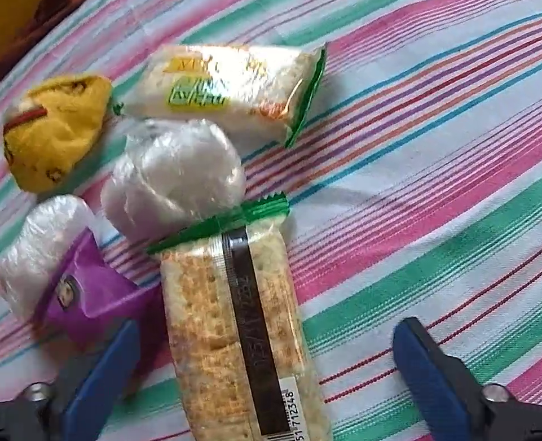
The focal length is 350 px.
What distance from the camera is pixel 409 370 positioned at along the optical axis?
0.094 m

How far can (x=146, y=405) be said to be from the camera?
0.436 ft

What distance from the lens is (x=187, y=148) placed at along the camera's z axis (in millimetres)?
124

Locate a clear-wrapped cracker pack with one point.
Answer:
(250, 353)

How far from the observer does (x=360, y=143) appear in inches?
5.50

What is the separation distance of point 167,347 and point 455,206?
13.2 cm

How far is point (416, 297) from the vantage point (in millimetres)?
117

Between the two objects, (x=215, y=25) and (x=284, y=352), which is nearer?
(x=284, y=352)

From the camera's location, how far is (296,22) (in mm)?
168

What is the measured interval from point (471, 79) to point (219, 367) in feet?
0.525

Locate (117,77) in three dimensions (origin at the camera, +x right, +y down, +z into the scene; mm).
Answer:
(-99, -93, 197)

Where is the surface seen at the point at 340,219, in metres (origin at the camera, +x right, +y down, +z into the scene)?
(0.027, 0.000, 0.133)

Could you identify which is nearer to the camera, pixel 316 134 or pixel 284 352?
pixel 284 352

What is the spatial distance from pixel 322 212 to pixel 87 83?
0.152 m

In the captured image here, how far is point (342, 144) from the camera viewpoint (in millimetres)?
142

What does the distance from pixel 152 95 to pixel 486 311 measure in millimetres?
173

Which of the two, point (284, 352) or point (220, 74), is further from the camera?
point (220, 74)

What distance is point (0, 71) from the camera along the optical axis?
0.891 ft
